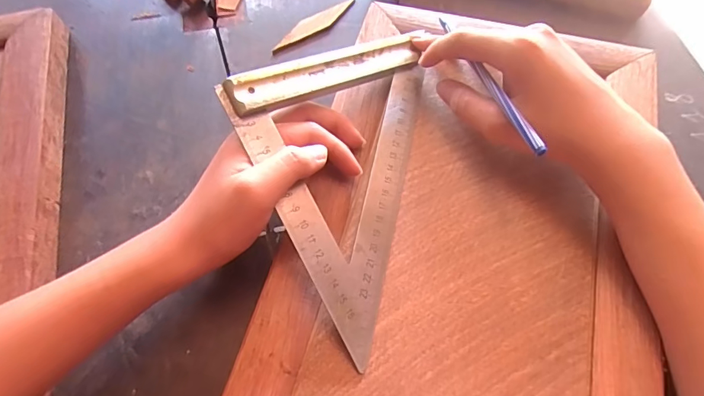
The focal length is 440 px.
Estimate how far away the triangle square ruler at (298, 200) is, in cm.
30.5
